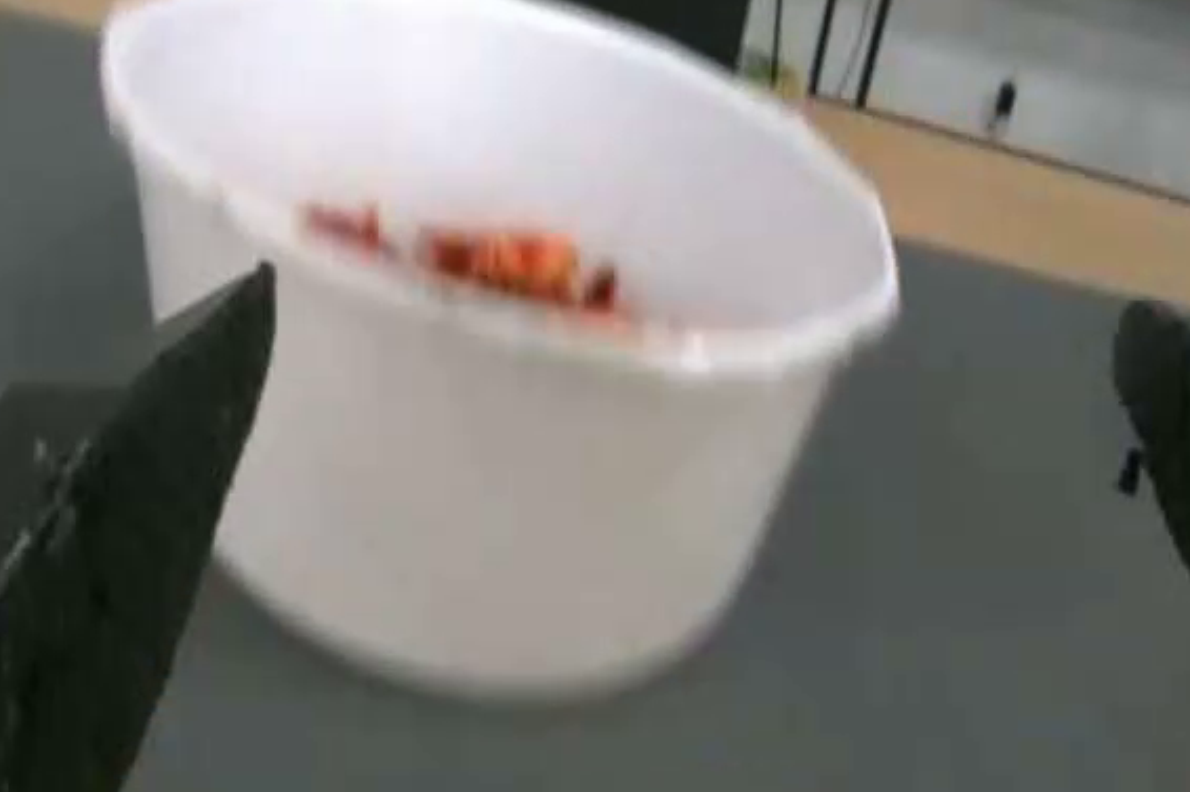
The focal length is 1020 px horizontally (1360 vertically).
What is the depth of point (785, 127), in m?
0.360
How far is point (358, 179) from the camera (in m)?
0.386
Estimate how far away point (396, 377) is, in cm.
21.9
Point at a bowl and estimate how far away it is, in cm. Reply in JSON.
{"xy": [501, 330], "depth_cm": 20.8}
